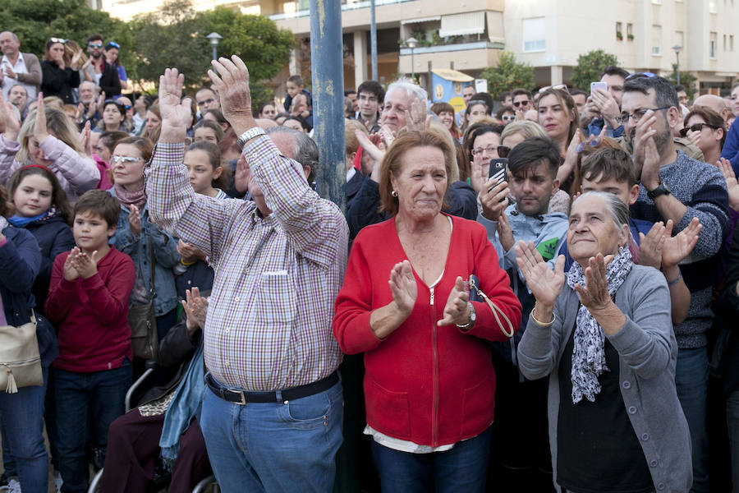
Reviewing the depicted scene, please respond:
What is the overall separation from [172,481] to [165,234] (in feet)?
5.18

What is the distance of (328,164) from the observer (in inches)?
130

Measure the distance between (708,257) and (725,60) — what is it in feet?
188

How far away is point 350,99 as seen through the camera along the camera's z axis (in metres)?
12.9

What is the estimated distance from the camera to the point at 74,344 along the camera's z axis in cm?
418

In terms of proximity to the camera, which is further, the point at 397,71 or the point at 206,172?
the point at 397,71

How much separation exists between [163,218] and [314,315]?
0.76 meters

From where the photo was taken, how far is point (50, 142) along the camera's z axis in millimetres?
4922

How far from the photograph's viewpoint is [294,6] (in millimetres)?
53812

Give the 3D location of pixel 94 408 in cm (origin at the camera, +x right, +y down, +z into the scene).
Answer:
(-175, 103, 433)

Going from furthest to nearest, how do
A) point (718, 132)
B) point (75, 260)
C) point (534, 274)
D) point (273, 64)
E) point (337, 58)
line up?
point (273, 64) > point (718, 132) > point (75, 260) > point (337, 58) > point (534, 274)

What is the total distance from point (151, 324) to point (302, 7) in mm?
50867

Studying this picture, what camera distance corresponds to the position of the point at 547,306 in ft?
8.77

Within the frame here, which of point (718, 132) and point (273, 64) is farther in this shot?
point (273, 64)

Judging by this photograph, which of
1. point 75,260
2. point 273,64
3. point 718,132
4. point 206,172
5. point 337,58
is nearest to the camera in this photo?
point 337,58

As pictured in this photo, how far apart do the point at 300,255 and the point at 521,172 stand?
150cm

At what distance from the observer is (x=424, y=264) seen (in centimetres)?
286

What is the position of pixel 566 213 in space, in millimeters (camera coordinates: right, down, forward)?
(1156, -195, 3984)

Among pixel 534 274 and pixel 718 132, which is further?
pixel 718 132

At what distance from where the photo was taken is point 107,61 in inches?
450

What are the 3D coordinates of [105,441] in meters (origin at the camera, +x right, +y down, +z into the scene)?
(-1.70, 1.25, 4.38)

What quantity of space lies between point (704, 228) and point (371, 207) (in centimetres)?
159

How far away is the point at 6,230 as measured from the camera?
12.9 feet
